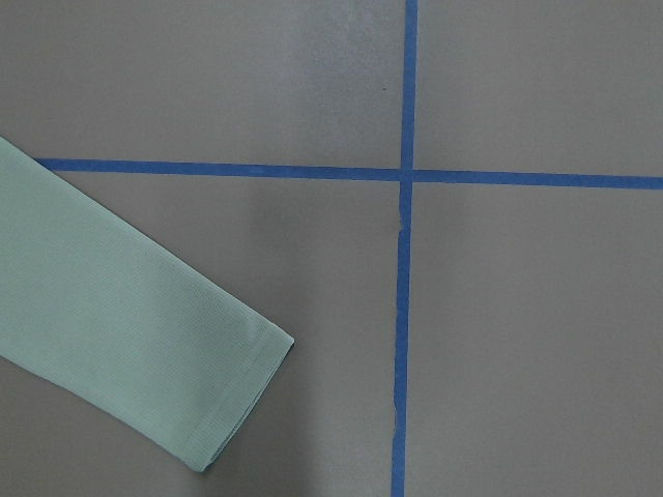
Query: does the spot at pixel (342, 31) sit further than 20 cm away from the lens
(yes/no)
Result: Yes
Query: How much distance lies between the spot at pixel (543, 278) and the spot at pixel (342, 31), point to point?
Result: The estimated distance from the spot at pixel (342, 31) to the spot at pixel (543, 278) is 26 cm.
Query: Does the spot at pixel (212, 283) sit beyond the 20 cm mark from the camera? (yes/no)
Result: Yes
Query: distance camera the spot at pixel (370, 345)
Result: The scene depth at the spot at pixel (370, 345) is 37 cm.
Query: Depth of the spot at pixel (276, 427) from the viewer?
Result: The z-distance from the camera to the spot at pixel (276, 427) is 37 cm.
